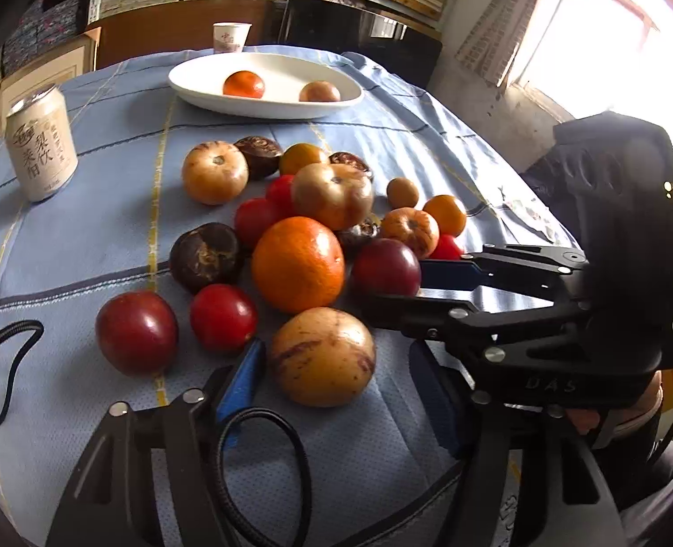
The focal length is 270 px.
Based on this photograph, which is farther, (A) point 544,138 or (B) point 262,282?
(A) point 544,138

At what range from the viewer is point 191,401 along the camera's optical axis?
2.67 inches

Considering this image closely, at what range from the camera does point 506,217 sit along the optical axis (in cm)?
29.0

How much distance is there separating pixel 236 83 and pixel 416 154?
0.223 m

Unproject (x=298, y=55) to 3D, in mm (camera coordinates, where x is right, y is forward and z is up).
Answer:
(-88, 482, 508)

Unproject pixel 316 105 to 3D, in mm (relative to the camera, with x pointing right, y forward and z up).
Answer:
(-19, 230, 164)

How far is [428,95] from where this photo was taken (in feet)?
1.537

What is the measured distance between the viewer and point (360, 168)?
20.7 cm

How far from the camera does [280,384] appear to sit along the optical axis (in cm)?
10.0

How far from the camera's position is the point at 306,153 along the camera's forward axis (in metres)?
0.175

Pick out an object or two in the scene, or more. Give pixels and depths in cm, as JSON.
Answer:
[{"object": "yellow fruit", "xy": [323, 356], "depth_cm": 9.6}, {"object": "tablecloth", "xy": [118, 231], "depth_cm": 13.4}]

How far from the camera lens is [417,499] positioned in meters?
0.084

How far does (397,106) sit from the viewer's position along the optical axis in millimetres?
385

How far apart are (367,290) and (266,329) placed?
0.055 metres

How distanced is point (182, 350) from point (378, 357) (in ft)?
0.322

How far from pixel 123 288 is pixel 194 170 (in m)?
0.082

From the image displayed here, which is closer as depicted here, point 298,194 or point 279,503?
point 279,503

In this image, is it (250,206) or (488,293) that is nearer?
(250,206)
